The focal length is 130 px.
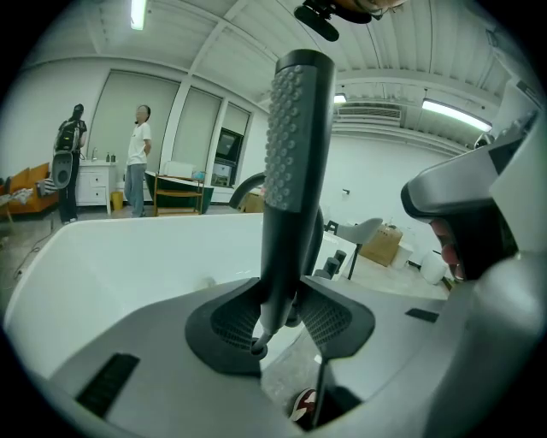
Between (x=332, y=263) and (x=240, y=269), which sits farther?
(x=240, y=269)

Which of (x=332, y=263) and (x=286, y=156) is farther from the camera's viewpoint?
(x=332, y=263)

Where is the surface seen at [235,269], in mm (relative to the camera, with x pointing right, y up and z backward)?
(-285, -373, -870)

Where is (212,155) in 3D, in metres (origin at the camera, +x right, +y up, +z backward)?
(-1.364, 1.370, -2.486)

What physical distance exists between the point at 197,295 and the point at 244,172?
343.0 centimetres

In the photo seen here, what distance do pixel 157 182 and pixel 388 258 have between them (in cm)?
365.4

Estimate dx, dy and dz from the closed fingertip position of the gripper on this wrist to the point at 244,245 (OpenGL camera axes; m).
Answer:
(-0.235, -0.143, -0.804)

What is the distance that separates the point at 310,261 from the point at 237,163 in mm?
3397

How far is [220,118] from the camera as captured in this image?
2.265 metres

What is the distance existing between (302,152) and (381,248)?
2.510 meters

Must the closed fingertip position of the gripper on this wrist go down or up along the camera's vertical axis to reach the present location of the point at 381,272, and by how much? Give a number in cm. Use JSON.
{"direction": "down", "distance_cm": 75.0}

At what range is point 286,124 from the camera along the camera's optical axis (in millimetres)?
60

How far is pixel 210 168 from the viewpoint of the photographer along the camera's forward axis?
8.436ft

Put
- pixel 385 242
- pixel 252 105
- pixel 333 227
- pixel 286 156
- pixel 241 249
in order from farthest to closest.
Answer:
1. pixel 252 105
2. pixel 385 242
3. pixel 333 227
4. pixel 241 249
5. pixel 286 156

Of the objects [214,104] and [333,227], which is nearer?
[333,227]

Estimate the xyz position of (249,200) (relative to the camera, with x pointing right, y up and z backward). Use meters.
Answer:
(-0.562, 0.380, -2.739)

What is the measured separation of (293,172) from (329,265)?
1.241ft

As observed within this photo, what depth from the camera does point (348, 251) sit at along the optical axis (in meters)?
0.670

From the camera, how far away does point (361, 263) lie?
67.03 inches

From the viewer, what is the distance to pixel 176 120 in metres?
1.707

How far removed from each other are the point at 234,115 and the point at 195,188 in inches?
86.23

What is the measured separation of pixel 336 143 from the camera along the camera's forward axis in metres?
2.789

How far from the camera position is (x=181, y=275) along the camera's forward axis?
58.3 cm

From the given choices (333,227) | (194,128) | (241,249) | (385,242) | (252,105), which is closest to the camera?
(241,249)

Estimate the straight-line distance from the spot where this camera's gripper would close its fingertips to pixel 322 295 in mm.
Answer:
47

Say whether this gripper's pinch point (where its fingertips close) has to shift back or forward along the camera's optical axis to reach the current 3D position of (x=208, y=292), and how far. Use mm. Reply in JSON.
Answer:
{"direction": "back", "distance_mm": 36}

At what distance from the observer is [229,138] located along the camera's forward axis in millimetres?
2731
